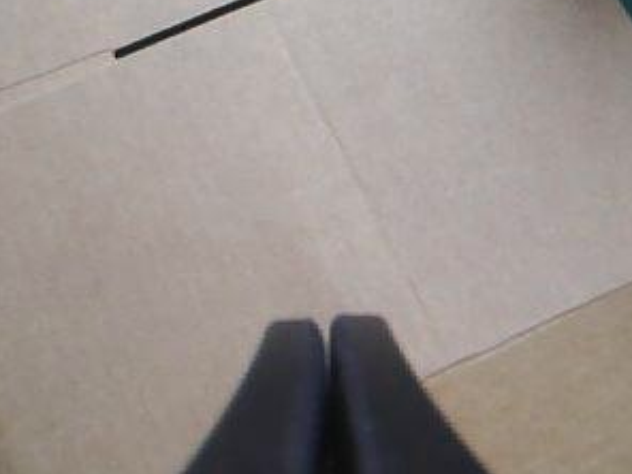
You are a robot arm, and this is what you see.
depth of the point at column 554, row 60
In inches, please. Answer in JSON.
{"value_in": 10.2}

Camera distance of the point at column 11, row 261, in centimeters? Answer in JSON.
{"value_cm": 24.7}

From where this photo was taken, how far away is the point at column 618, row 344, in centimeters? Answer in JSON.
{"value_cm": 21.2}

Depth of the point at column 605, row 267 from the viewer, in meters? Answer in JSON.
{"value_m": 0.241}

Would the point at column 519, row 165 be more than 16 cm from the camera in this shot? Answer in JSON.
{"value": true}

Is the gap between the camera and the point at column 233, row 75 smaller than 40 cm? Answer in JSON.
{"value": true}

